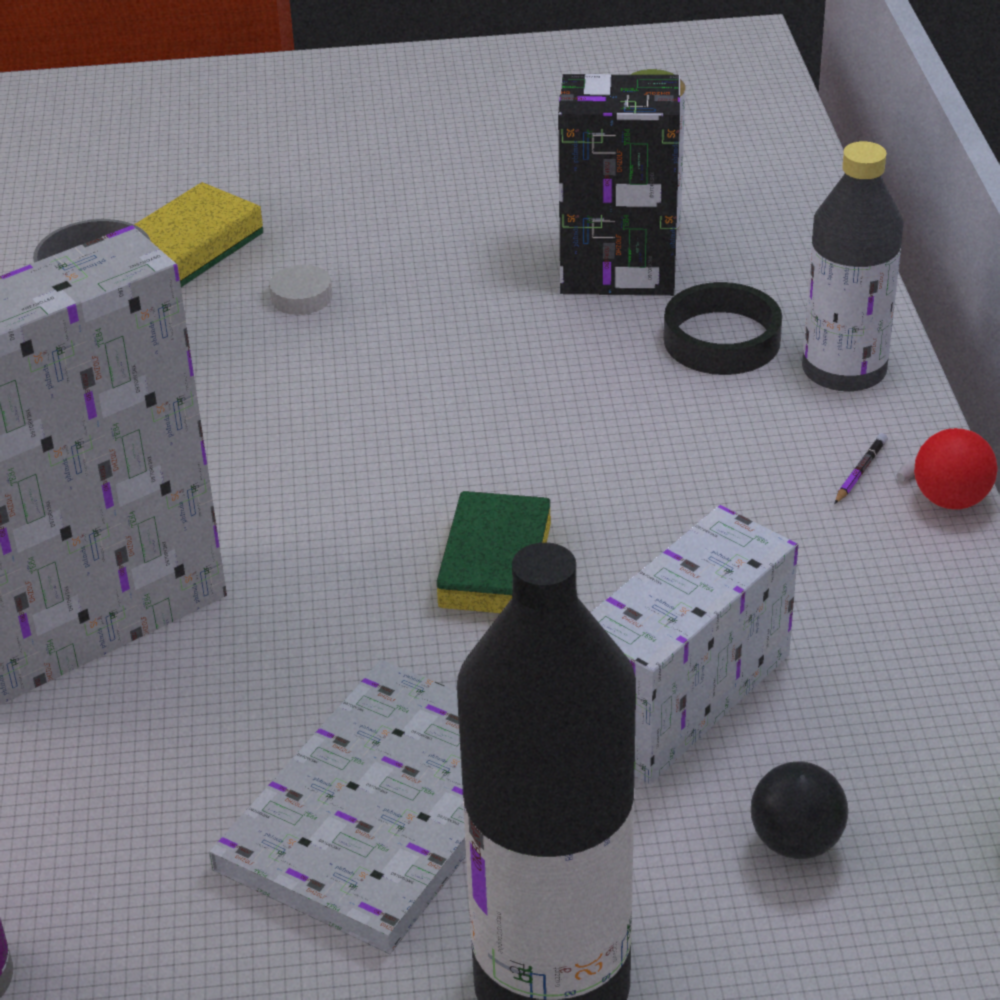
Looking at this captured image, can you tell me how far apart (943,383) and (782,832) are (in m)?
0.505

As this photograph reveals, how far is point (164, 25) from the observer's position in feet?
7.329

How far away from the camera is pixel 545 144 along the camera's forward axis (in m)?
1.879

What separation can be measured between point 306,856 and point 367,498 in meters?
0.348

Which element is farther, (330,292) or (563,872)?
(330,292)

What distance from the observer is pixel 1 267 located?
1.750 meters

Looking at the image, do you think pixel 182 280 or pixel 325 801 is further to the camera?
pixel 182 280

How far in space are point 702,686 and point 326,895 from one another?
0.263m

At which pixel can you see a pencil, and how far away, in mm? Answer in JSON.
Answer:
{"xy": [861, 466], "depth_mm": 1507}

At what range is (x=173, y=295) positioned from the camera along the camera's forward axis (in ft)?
4.160

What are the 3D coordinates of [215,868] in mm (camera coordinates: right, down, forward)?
(-168, 218, 1245)

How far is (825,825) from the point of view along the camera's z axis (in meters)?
1.206

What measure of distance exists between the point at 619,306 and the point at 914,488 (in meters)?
0.309

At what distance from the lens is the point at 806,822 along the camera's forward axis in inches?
47.36

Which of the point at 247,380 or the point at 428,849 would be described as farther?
the point at 247,380

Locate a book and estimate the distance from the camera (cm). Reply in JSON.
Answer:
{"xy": [361, 813], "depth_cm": 125.3}

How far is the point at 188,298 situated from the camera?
5.602ft

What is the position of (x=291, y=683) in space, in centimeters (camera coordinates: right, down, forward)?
(-13.5, 11.9, 136.4)

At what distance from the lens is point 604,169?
1619mm
